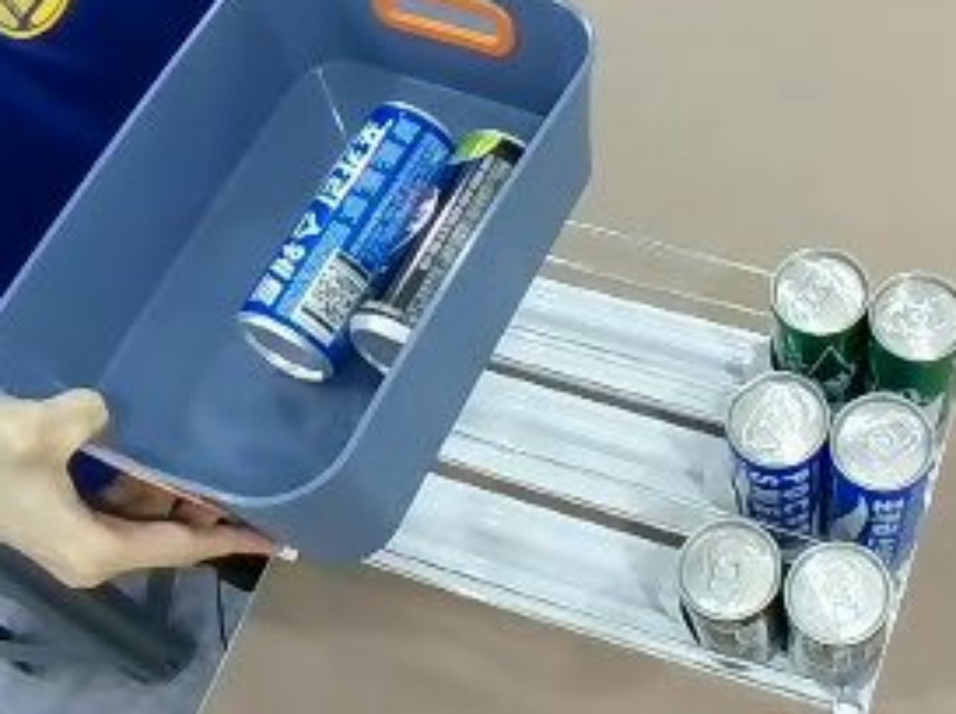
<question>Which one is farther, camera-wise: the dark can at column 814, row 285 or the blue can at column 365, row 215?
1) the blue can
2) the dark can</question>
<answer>2</answer>
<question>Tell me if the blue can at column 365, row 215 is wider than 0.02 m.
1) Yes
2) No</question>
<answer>1</answer>
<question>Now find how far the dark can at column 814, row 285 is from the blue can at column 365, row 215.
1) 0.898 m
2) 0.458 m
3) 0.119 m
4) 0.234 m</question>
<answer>4</answer>
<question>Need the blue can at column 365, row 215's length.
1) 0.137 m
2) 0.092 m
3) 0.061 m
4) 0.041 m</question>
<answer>1</answer>
